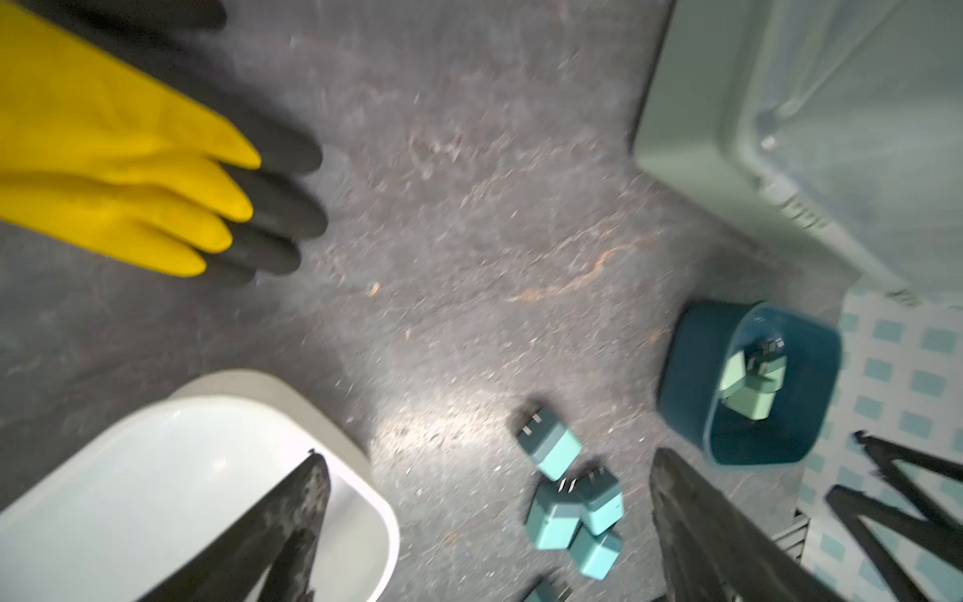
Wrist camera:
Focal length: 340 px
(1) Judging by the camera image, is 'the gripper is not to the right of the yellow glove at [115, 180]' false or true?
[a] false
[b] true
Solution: a
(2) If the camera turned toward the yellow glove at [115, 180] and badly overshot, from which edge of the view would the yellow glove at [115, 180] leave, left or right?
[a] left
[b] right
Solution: b
